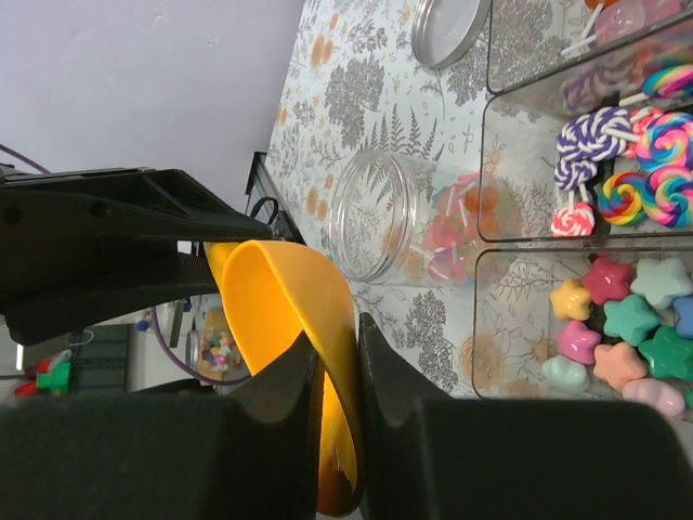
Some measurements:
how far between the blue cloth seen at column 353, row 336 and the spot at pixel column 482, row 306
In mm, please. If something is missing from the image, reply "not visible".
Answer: not visible
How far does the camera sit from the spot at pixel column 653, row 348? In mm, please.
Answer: 188 mm.
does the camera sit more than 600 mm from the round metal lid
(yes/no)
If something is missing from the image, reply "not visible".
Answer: No.
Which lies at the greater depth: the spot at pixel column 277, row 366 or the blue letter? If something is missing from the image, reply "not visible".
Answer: not visible
